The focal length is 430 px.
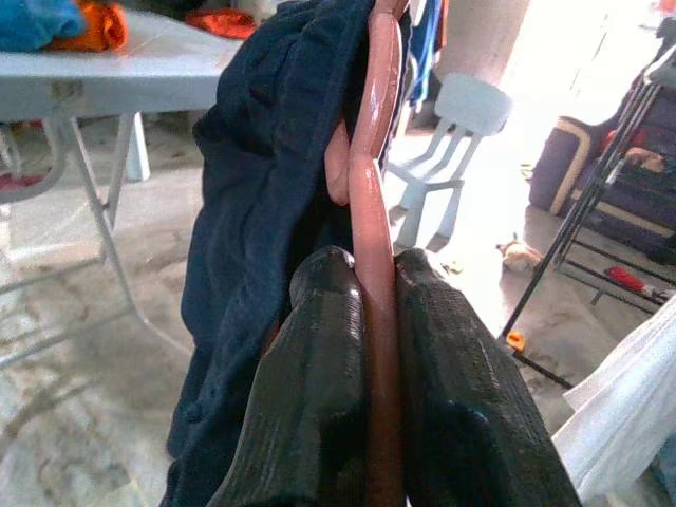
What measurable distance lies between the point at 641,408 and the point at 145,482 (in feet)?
2.84

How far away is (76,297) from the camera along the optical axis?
1161mm

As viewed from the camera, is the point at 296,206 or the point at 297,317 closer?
the point at 297,317

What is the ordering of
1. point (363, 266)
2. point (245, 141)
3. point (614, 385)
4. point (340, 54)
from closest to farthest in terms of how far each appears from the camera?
point (363, 266) → point (340, 54) → point (245, 141) → point (614, 385)

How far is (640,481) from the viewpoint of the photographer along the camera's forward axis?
3.227 ft

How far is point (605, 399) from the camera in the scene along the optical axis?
25.41 inches

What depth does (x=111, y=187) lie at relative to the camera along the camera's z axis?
969 millimetres

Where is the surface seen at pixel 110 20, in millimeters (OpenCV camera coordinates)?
(-300, -303, 568)

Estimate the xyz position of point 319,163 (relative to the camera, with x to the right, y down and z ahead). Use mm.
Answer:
(-5, -23, 115)

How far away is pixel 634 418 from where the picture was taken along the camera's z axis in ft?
2.18

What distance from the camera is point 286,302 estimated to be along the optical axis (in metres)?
0.12

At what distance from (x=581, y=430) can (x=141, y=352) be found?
0.93 metres

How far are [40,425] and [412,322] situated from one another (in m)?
1.06

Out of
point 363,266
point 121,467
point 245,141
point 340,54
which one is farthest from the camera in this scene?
point 121,467

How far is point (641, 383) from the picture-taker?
63.4cm

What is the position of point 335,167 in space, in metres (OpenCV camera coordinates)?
(-0.001, -0.021, 0.110)

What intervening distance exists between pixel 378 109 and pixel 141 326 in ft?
3.79

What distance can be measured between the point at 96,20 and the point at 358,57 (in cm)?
58.8

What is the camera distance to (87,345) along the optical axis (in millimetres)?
1034

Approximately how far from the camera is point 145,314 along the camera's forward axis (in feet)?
3.74

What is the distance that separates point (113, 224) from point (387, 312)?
1087 mm

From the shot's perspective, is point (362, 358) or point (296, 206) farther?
point (296, 206)

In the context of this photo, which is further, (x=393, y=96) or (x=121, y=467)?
(x=121, y=467)
